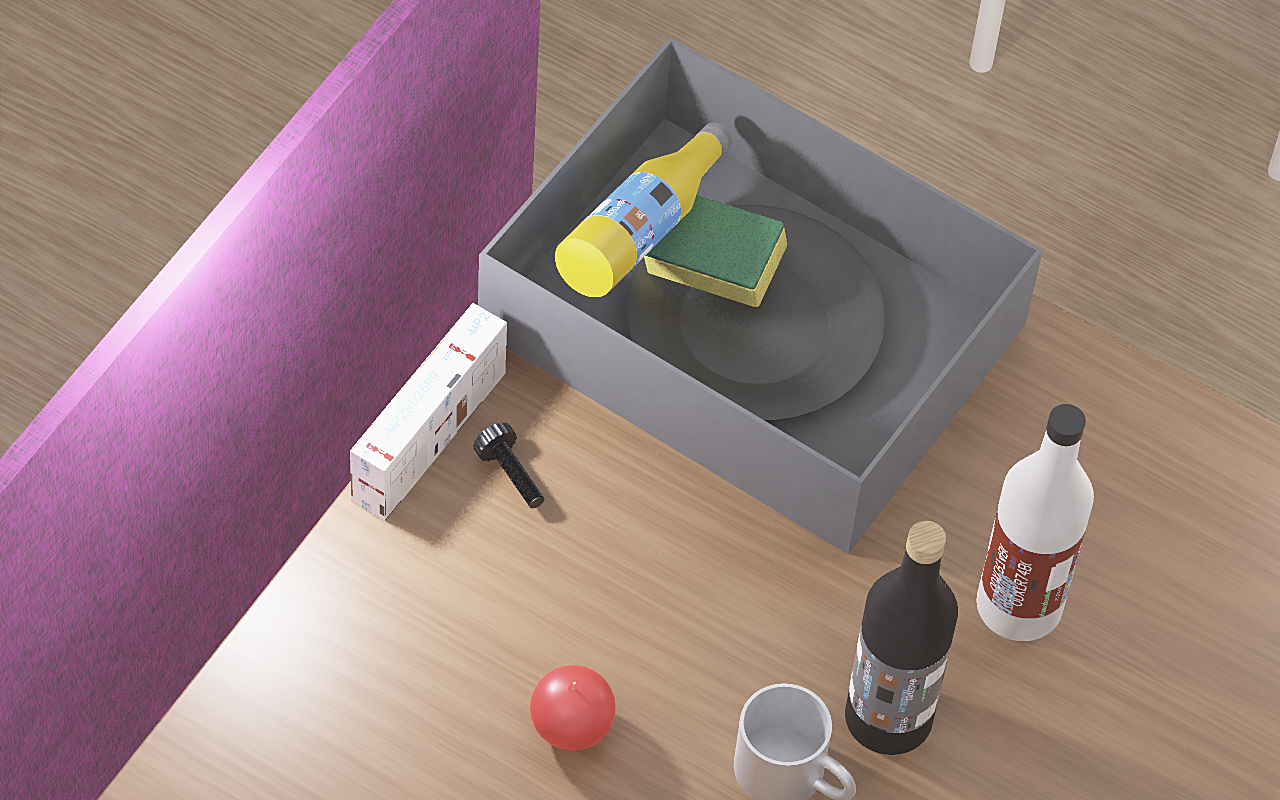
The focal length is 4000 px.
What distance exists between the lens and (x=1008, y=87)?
4808 mm

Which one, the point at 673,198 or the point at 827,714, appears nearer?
the point at 827,714

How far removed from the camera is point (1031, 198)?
4721 millimetres

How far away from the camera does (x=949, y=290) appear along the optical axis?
3.665m

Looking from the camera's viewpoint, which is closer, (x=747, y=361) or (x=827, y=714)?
(x=827, y=714)

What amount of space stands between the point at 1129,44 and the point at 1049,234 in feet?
1.003

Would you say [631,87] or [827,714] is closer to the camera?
[827,714]

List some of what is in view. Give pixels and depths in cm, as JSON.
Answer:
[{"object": "bottle", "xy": [638, 214], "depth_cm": 352.6}, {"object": "mug", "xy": [787, 746], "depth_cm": 340.4}]

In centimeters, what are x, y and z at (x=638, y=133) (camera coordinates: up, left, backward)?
(24.7, 0.1, -371.2)

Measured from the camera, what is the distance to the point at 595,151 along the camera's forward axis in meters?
3.632

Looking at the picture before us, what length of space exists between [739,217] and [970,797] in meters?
0.578

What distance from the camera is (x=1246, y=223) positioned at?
471.6 cm

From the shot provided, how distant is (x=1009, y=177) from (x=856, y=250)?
1.112 m

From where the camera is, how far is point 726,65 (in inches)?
189.18

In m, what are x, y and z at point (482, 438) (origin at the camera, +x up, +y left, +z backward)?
(-0.034, 0.138, -3.520)

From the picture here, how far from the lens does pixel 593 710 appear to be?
3350mm

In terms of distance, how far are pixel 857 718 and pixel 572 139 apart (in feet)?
4.888

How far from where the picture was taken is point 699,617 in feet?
11.390
